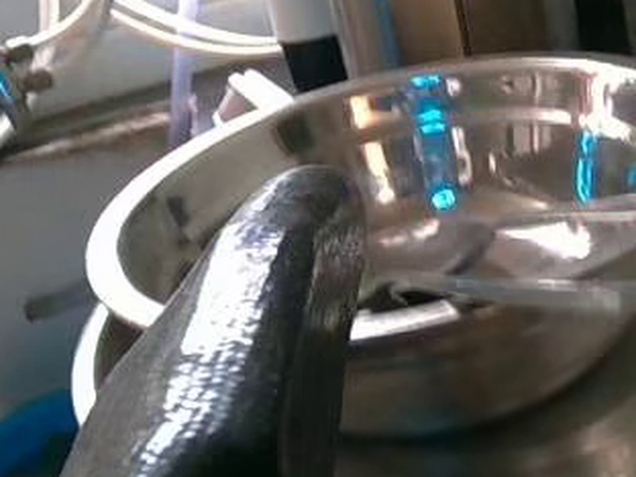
The camera is separated from pixel (x=510, y=422) by 172 mm.
Of pixel (x=451, y=3) and pixel (x=608, y=453), the one with the larger depth is pixel (x=451, y=3).
Comparing pixel (x=202, y=98) and pixel (x=634, y=162), the smaller distance from the camera belongs to pixel (x=634, y=162).
The camera depth at pixel (x=431, y=455) is 168 mm.
From the viewpoint of this photo, pixel (x=422, y=333) is 150 mm away.
A string stretched from pixel (x=634, y=162) to pixel (x=431, y=455) would measure 86 mm.
The segment joining pixel (x=510, y=422) and pixel (x=422, y=333) has a length of 38 mm.
